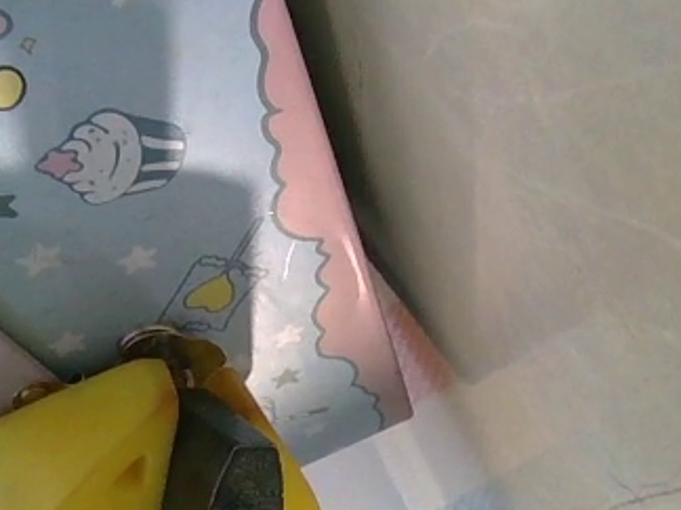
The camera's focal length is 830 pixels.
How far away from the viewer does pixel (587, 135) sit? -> 77 mm
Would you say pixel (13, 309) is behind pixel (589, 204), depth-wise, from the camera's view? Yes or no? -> yes
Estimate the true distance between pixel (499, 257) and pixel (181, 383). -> 60 mm
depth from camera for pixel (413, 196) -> 150 mm
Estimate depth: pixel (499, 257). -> 118 mm
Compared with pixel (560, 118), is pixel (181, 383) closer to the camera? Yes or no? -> no
